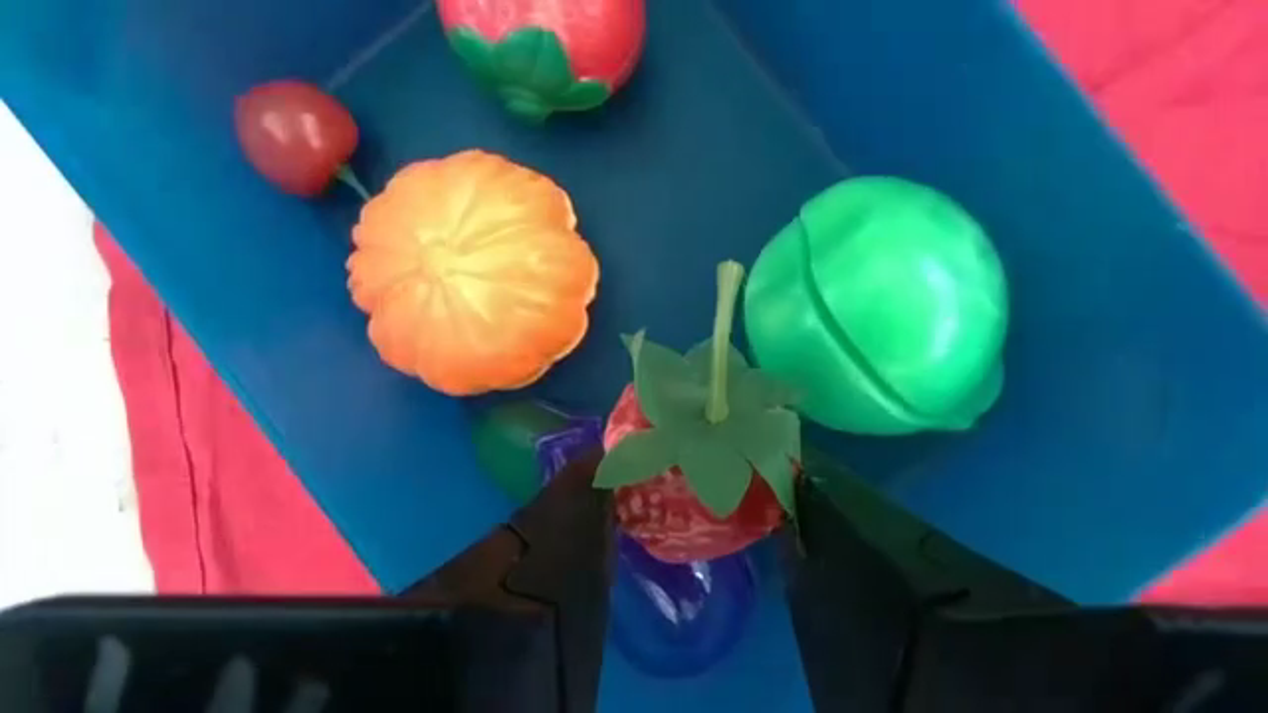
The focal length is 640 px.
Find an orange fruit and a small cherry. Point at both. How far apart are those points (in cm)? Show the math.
Orange fruit: at (472, 272), depth ≈ 12.1 cm
Small cherry: at (300, 135), depth ≈ 13.8 cm
Difference across the image ≈ 5.3 cm
Depth difference = 13.8 - 12.1 = 1.7 cm
Total distance = sqrt(difference across the image^2 + depth difference^2) = sqrt(5.3^2 + 1.7^2) = 5.6 cm
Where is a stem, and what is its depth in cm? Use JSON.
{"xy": [724, 341], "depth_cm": 9.8}
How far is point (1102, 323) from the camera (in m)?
0.117
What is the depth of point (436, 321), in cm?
12.0
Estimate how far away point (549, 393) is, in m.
0.154
